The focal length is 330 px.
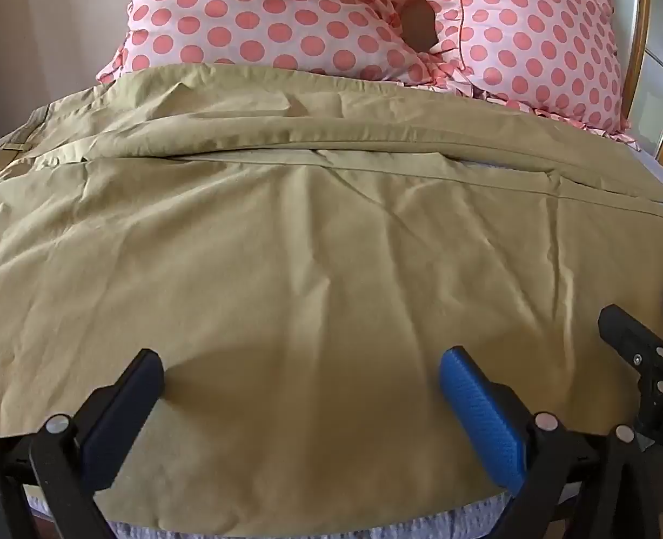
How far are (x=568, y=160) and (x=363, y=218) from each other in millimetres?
246

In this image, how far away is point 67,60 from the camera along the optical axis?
0.401 metres

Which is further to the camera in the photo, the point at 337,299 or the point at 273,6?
the point at 273,6

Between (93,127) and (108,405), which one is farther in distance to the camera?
(93,127)

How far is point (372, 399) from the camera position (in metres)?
0.109

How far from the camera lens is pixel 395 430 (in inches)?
4.00

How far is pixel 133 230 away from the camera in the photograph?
157 millimetres

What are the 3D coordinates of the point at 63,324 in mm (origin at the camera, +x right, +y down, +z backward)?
(-122, 26, -114)

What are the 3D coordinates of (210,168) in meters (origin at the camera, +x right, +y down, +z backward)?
(-0.081, -0.068, -0.206)

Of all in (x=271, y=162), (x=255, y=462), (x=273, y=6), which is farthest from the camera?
(x=273, y=6)

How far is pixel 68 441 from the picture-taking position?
2.01 inches

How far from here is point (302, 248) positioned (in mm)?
160

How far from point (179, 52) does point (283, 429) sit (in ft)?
1.338

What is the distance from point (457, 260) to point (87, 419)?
16.6 cm

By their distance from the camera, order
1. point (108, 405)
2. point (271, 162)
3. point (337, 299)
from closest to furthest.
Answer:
1. point (108, 405)
2. point (337, 299)
3. point (271, 162)

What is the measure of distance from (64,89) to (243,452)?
76.1 cm

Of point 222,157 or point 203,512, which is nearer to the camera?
point 203,512

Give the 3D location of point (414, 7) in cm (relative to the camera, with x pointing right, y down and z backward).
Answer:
(15.4, -44.7, -42.7)

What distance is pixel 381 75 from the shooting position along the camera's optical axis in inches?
14.85

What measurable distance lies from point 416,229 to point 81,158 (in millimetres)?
242

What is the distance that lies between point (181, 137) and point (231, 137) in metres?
0.036

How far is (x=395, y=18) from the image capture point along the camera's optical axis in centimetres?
42.2

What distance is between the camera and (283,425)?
100mm
